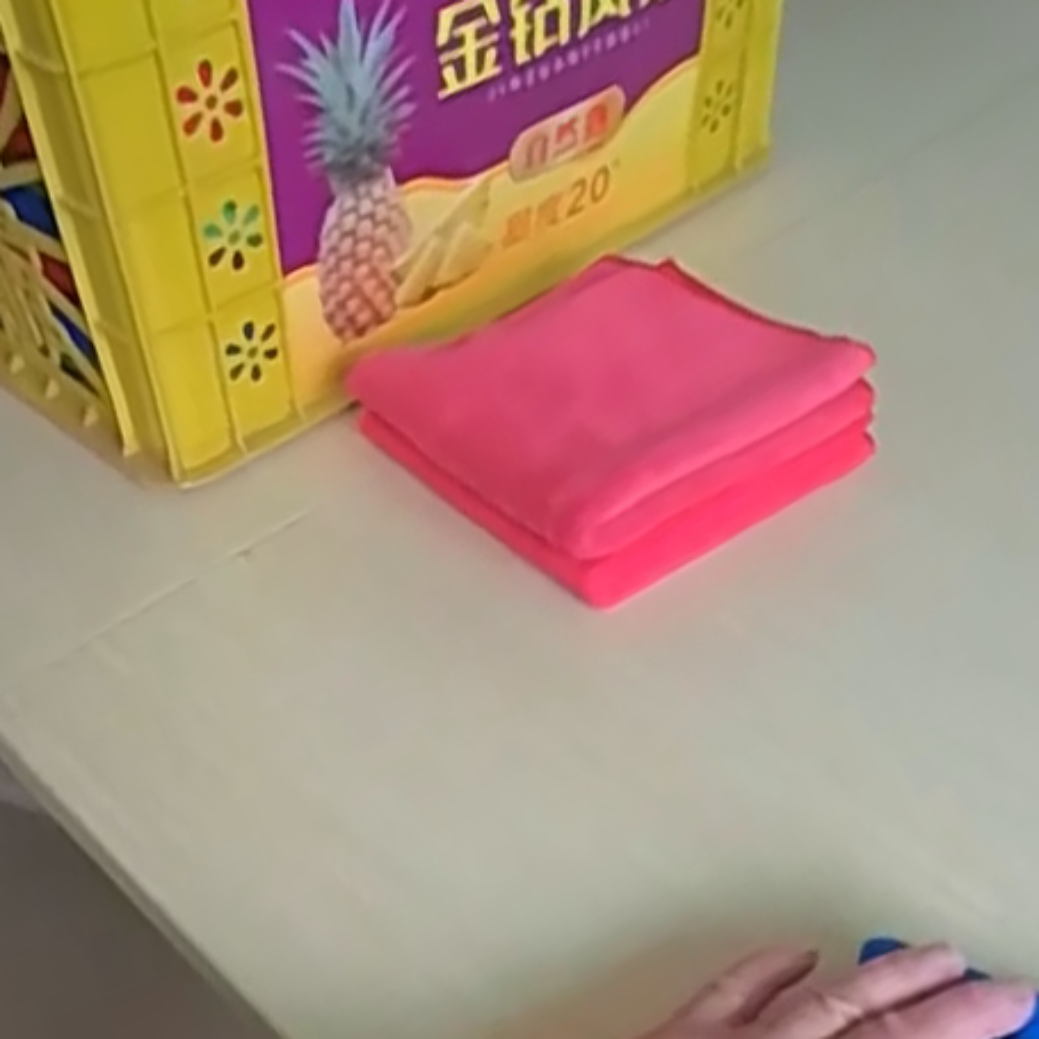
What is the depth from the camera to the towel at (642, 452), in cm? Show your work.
Opposite edges: (451, 506), (857, 342)
Actual size parallel to the image plane ≈ 20.0 cm
Size in pixels = √((857 - 451)² + (506 - 342)²) = 438 px
Focal length ≈ 1400 px
Depth = focal length · actual size / size in pixels = 1400 · 20.0 / 438 = 63.9 cm
